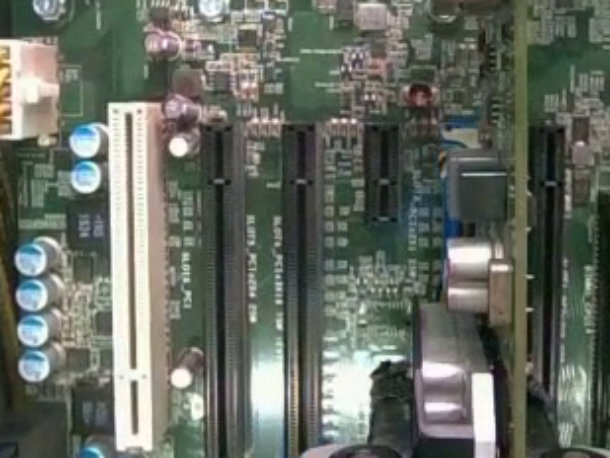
1. Find the distance between point [253, 149] and the camera. Use m.
0.202 m.
2. Depth estimate for point [318, 245], please. Use m.
0.203 m.
3. How much distance separates the camera from point [261, 229] in m?
0.205 m.
4. Please tell me the depth of point [48, 295] as seen from the camera. Use m.
0.206 m.
